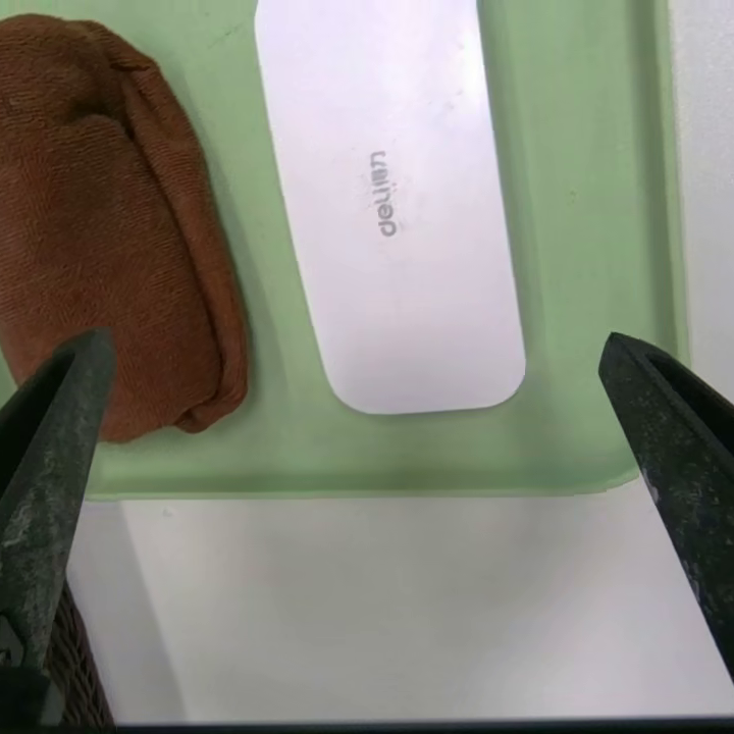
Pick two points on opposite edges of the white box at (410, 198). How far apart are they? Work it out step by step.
Actual size ≈ 5.8 cm
Opposite edges: (288, 215), (500, 186)
Size in pixels = √((500 − 288)² + (215 − 186)²) = 214 px
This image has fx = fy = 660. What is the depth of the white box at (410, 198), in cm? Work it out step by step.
Distance from the camera = focal length × actual size / size in pixels = 660 × 5.8 / 214 = 17.9 cm
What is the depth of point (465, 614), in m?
0.24
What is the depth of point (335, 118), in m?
0.17
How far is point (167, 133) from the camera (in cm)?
21.1
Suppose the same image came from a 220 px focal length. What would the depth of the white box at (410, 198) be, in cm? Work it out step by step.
Distance from the camera = focal length × actual size / size in pixels = 220 × 5.8 / 214 = 6.0 cm
